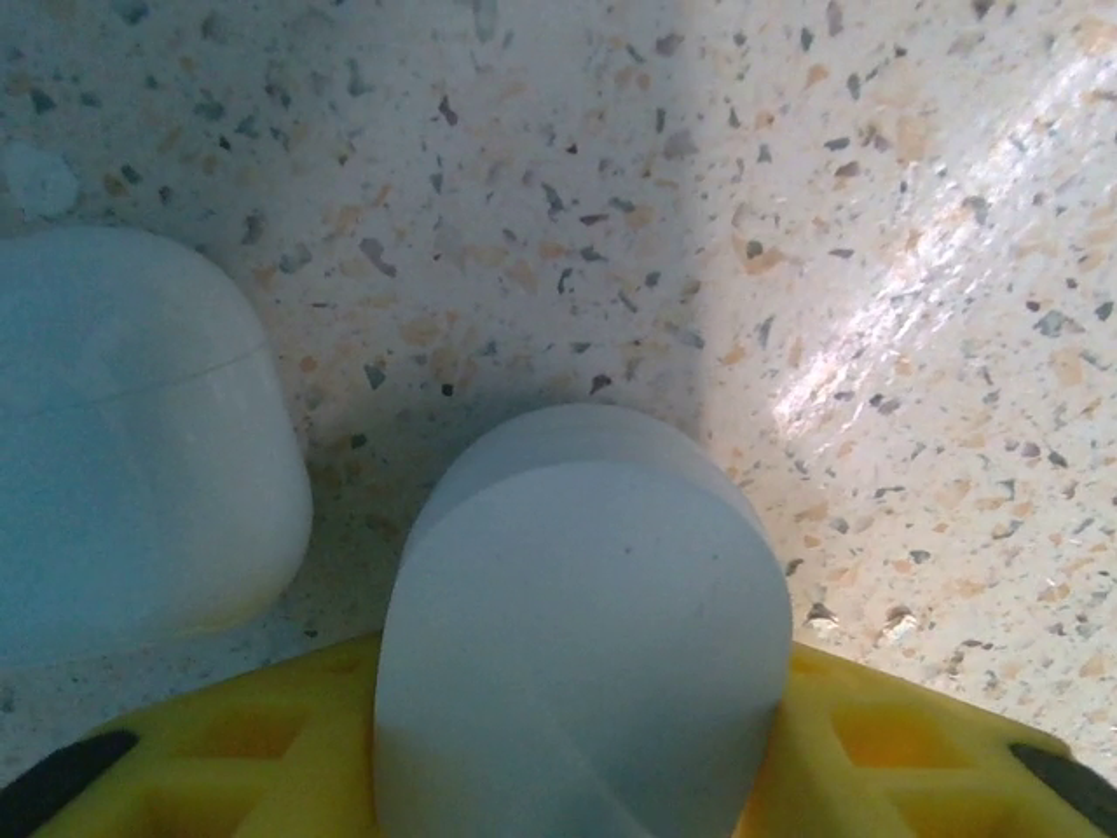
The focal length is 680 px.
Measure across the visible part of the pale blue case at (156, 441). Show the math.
Physical size ≈ 4.2 cm
Edge pixels: (156, 236), (156, 641)
Apparent size = 641 - 236 = 405 px
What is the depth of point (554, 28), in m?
0.07
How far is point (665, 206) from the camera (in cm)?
7.5
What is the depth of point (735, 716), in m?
0.07
